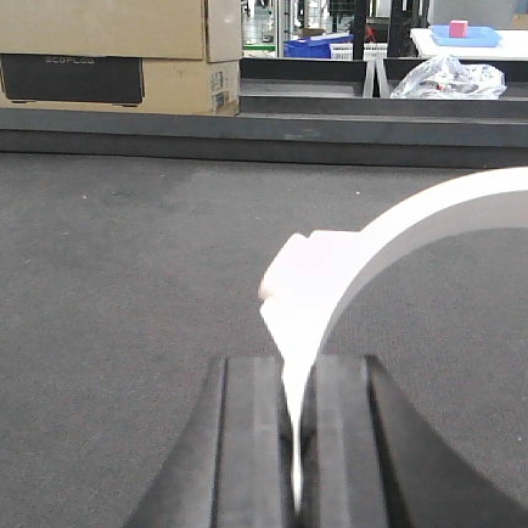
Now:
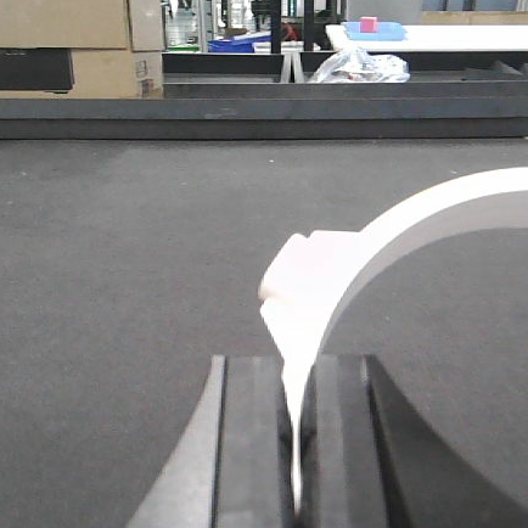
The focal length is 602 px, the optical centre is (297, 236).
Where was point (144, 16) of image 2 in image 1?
[222, 23]
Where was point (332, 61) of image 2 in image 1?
[421, 70]
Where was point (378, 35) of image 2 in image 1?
[469, 41]
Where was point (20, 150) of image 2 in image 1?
[83, 167]
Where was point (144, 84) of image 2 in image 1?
[219, 98]
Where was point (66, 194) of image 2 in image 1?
[127, 224]
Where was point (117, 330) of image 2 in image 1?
[173, 422]
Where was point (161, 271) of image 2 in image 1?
[228, 338]
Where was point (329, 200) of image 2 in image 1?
[428, 248]
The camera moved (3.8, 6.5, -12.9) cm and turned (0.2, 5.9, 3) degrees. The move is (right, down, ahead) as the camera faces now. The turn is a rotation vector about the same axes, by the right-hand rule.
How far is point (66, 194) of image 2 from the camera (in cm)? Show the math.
Same point in image 1: (127, 224)
Lens distortion: small
Without the rotation = (127, 224) rotated by (-0.2, -5.9, -3) degrees = (57, 237)
Disparity in y = 237 - 194 = 43 px
Pixels from centre = 237 - 236 = 1 px
Depth = (focal length * move down - pixels from centre * move ahead) / disparity = (602 * 6.5 - 1 * (-12.9)) / 43 = (3913 - (-12.9)) / 43 = 3925.9 / 43 = 91.3 cm
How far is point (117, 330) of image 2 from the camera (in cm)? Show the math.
Same point in image 1: (173, 422)
Lens distortion: small
Without the rotation = (173, 422) rotated by (-0.2, -5.9, -3) degrees = (117, 437)
Disparity in y = 437 - 330 = 107 px
Pixels from centre = 437 - 236 = 201 px
Depth = (focal length * move down - pixels from centre * move ahead) / disparity = (602 * 6.5 - 201 * (-12.9)) / 107 = (3913 - (-2592.9)) / 107 = 6505.9 / 107 = 60.8 cm
